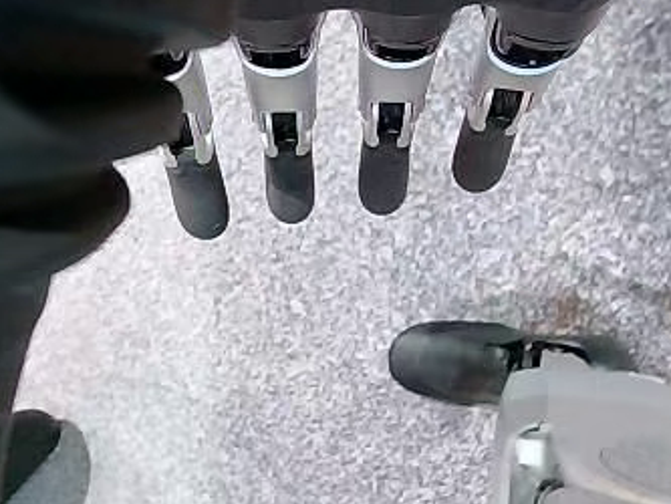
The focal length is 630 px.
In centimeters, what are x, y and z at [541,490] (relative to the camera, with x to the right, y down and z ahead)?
(6.5, 7.5, 19.2)

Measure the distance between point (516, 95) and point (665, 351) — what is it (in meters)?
0.45

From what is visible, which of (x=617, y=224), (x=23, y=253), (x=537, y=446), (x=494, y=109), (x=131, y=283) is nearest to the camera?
(x=23, y=253)

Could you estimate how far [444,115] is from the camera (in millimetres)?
582

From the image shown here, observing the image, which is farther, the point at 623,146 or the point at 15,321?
the point at 623,146

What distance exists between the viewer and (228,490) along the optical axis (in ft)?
1.94

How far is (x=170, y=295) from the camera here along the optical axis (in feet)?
2.07

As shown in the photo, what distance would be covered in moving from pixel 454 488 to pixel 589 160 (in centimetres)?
30.2

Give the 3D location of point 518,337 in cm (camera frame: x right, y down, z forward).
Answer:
(15.0, 7.1, 51.8)

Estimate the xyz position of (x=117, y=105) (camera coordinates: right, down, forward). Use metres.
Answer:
(-0.019, -0.012, 0.058)

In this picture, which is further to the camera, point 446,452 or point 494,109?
point 446,452

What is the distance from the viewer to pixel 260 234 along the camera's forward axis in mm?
612

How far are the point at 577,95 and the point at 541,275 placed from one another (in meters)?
0.15

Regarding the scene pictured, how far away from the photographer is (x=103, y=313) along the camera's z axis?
0.65 meters

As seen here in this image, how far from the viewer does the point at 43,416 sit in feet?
2.12

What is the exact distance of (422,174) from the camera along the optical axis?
1.903ft

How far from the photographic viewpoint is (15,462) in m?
0.62

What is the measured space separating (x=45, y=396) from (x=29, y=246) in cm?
69.0

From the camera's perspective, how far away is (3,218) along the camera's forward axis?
1.96 inches

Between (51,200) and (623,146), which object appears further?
(623,146)

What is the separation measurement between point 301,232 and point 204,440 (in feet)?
0.73

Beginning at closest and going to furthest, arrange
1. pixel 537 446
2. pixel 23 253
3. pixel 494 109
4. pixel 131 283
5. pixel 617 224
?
pixel 23 253 < pixel 494 109 < pixel 537 446 < pixel 617 224 < pixel 131 283

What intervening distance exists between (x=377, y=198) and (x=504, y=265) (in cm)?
39.1
